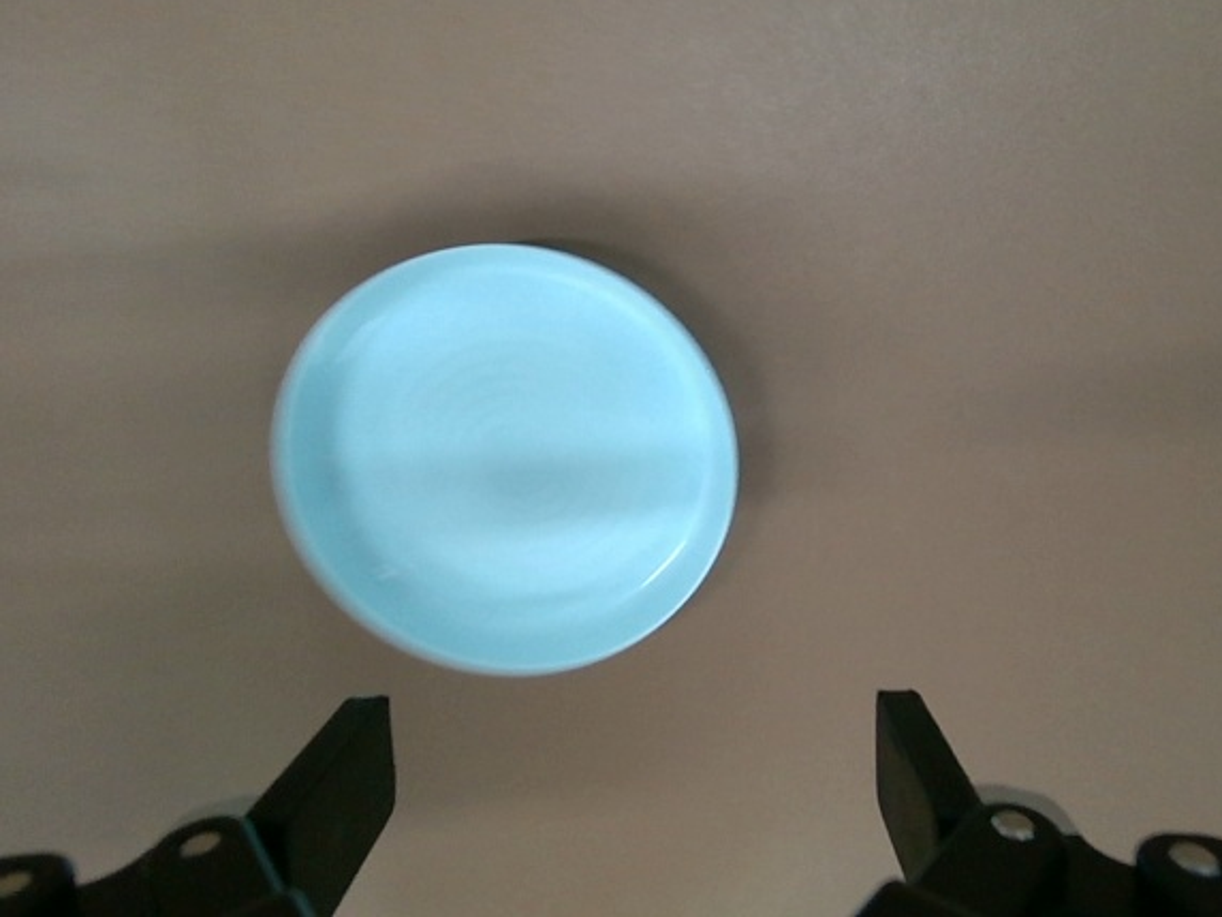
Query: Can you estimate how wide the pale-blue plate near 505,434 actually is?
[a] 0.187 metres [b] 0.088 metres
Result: a
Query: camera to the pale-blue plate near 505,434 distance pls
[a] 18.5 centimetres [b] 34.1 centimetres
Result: b
